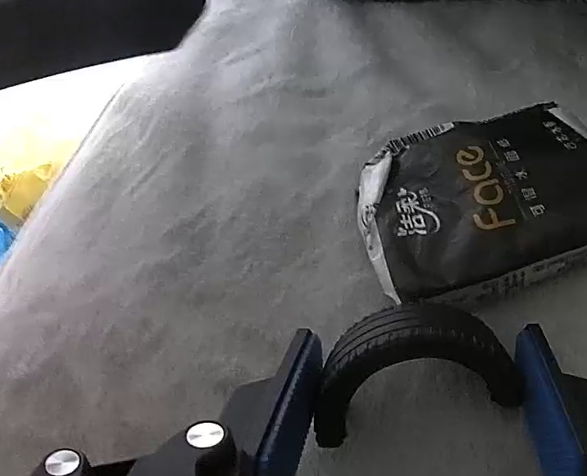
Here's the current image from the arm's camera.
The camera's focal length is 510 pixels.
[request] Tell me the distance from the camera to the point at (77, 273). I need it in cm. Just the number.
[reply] 19.1
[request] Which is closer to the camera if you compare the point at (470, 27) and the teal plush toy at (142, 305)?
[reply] teal plush toy not visible
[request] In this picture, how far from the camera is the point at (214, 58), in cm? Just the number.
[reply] 26.0
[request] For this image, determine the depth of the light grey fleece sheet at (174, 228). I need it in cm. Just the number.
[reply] 18.4
